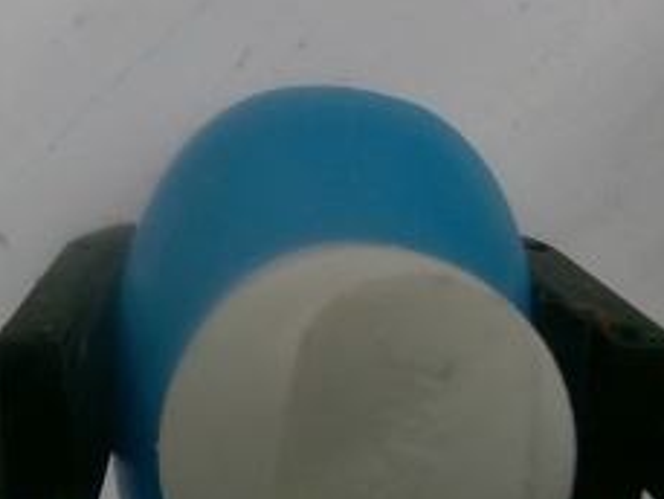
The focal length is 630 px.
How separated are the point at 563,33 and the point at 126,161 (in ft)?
0.56

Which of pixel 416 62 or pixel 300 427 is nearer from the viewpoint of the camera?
pixel 300 427

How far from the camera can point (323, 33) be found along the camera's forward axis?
9.15 inches

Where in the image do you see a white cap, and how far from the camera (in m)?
(369, 416), 0.057 m

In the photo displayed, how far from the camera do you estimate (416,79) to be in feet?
0.78

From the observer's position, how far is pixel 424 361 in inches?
2.29

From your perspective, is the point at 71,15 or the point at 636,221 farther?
the point at 636,221

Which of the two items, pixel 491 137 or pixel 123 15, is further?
pixel 491 137

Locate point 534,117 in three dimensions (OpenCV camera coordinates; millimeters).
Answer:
(74, -49, 245)

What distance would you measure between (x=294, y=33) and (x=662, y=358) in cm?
18.6

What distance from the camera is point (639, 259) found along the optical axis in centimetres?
25.5

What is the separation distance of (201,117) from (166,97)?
0.59 inches

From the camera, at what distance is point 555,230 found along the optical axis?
250 mm

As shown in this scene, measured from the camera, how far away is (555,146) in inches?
9.74

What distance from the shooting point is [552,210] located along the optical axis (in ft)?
0.82

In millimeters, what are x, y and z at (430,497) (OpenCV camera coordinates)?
(8, 22, 58)

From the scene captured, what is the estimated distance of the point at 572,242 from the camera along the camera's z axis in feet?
0.82

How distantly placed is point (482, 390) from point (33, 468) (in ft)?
0.17
